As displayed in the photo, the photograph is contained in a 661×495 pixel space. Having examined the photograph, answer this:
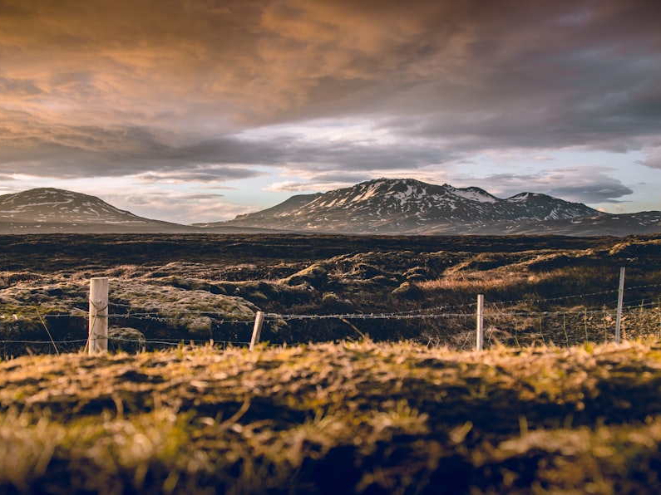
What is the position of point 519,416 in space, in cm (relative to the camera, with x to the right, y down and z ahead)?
(136, 122, 391)

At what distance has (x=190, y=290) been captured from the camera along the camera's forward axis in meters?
22.2

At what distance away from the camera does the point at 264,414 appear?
4.02 m

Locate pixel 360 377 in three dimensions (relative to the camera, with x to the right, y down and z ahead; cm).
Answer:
(25, 111, 461)

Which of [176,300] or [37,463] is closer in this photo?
[37,463]

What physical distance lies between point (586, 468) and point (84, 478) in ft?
9.33

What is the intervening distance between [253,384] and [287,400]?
41 centimetres

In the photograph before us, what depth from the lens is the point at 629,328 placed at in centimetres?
1922

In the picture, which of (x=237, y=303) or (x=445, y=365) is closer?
(x=445, y=365)

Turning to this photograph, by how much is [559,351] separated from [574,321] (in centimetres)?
1646

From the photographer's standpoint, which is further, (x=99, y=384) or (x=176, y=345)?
(x=176, y=345)

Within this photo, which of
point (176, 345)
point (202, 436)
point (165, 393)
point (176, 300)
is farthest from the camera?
point (176, 300)

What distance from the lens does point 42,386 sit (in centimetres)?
467

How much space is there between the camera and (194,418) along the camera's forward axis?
12.8 feet

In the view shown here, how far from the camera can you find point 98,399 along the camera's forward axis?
426cm

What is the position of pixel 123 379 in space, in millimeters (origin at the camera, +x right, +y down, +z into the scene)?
(-1848, 1184, 4780)

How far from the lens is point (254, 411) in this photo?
4.06 metres

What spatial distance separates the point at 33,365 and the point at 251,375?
2.64 m

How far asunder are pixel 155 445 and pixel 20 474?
72cm

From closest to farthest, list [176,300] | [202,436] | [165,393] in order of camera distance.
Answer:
[202,436]
[165,393]
[176,300]

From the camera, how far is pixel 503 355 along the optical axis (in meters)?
6.16

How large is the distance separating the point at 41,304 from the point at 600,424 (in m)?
17.3

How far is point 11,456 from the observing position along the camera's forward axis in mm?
3002
